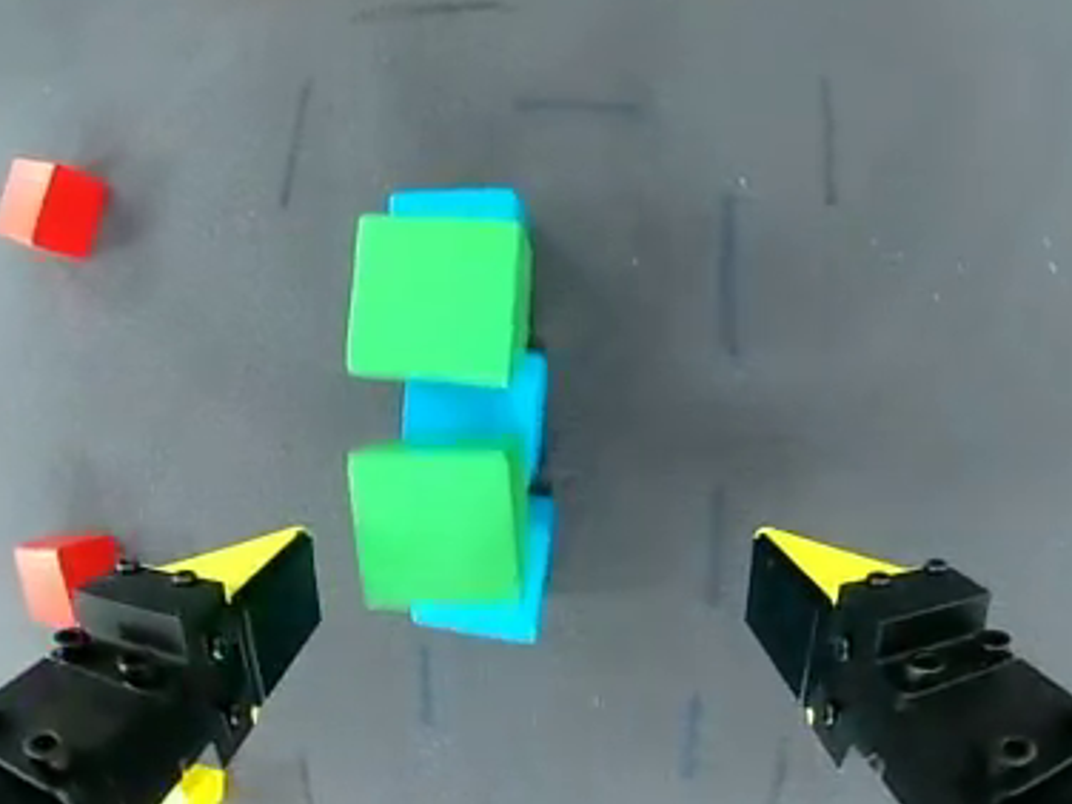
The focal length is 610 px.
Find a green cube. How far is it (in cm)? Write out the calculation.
Position in the image: (437, 283)
Opposite edges: (436, 381), (443, 218)
Apparent size = √((443 − 436)² + (381 − 218)²) = 163 px
Actual size ≈ 2.9 cm
Distance from the camera = focal length × actual size / apparent size = 610 × 2.9 / 163 = 10.9 cm
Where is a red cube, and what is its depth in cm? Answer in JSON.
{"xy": [52, 203], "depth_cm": 15.0}
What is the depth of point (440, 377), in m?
0.10
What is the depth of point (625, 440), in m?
0.16
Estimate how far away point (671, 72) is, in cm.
16.4
